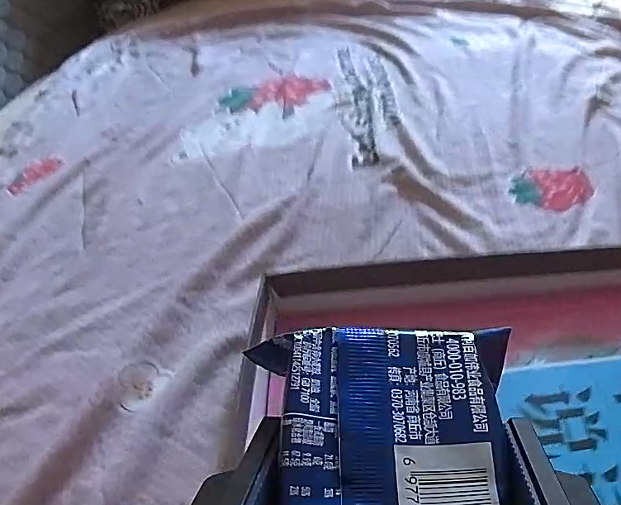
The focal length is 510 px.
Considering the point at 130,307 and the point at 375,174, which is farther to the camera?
the point at 375,174

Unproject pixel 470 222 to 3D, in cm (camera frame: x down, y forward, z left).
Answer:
(-2.1, 33.3, -10.7)

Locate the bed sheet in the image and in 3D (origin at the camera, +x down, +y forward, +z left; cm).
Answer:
[325, 162], at (-7.2, 40.3, -1.1)

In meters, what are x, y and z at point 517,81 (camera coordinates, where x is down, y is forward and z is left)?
(-0.183, 0.481, -0.208)

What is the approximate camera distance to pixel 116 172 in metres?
0.45

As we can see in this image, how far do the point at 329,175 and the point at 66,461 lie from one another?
0.27 meters

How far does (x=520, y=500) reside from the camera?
3.25 inches

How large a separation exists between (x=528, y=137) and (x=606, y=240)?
13.6cm

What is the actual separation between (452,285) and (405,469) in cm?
19.2

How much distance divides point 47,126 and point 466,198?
0.51 m

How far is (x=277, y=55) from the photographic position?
23.58 inches

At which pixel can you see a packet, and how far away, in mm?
(388, 435), 99 mm

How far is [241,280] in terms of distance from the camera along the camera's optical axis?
1.034 ft

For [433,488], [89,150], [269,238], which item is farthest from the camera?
[89,150]

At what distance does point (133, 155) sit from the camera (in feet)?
1.52

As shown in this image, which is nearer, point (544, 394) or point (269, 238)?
point (544, 394)

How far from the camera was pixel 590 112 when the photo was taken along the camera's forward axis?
42.2 cm

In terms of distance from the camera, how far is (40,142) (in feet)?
1.76

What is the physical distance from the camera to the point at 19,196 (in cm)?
45.3
